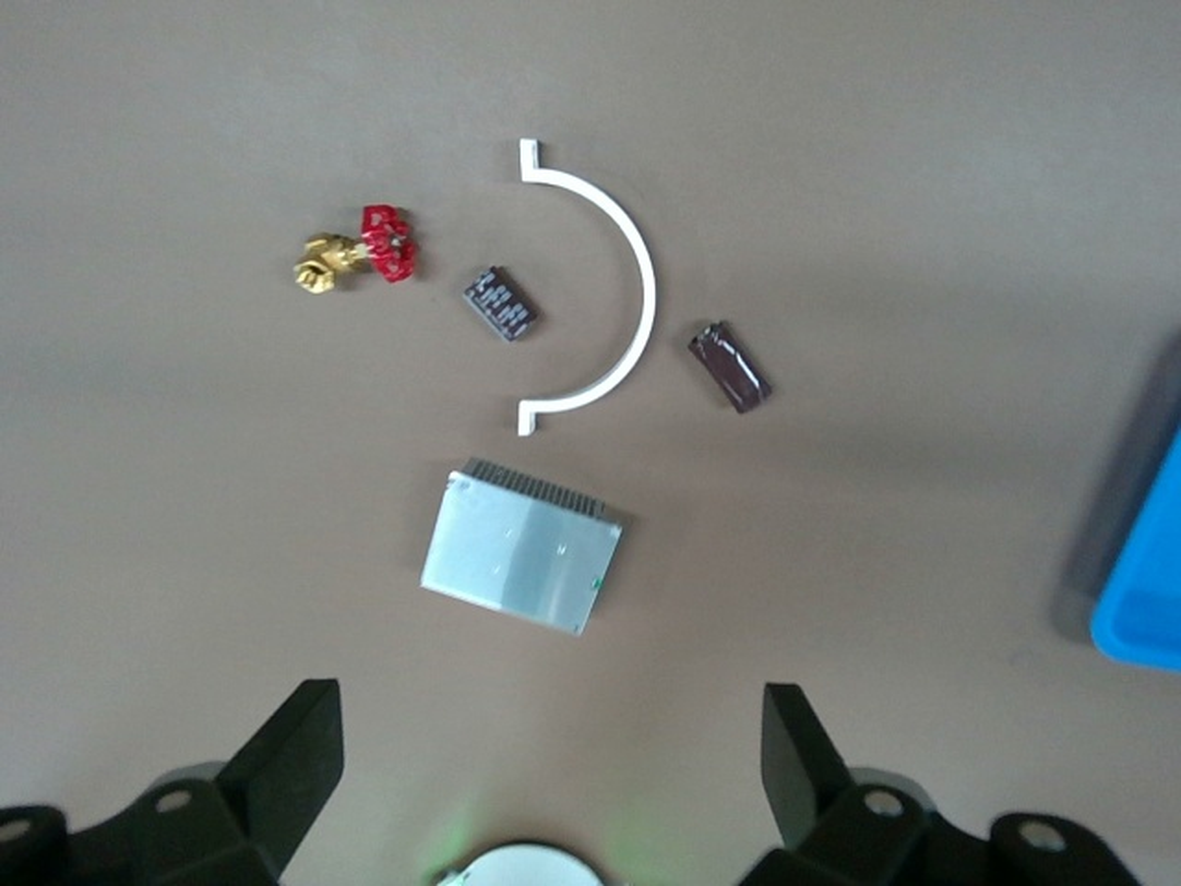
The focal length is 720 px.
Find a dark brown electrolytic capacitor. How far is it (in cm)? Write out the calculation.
Location: (715, 346)
Opposite edges: (704, 331), (761, 403)
Apparent span = sqrt((761 - 704)**2 + (403 - 331)**2) = 92 px
True span ~ 6.5 cm
Depth = focal length * true span / apparent span = 720 * 6.5 / 92 = 50.9 cm
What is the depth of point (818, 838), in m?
0.096
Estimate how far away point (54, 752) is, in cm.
67.0
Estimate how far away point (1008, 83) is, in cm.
44.3
